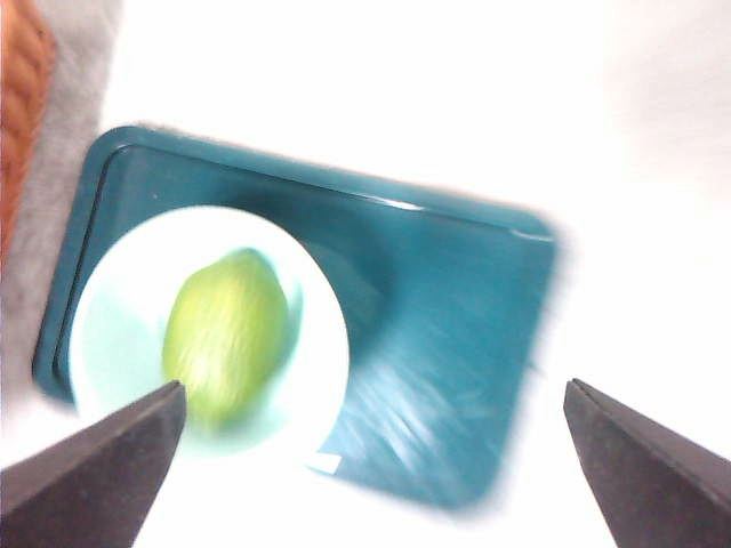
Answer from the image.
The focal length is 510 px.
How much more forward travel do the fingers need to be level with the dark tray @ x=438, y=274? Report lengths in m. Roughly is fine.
Roughly 0.14 meters ahead of the tips.
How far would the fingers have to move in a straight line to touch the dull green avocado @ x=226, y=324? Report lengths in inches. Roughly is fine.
I'd put it at 5 inches.
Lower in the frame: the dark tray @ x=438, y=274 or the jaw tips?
The jaw tips are lower in the frame.
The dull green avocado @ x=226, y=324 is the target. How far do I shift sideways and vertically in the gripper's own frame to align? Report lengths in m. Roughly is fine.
The gripper should go 0.06 meters to the left and 0.03 meters down.
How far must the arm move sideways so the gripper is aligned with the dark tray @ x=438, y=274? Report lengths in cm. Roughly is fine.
It comes to 3 centimeters to the right.
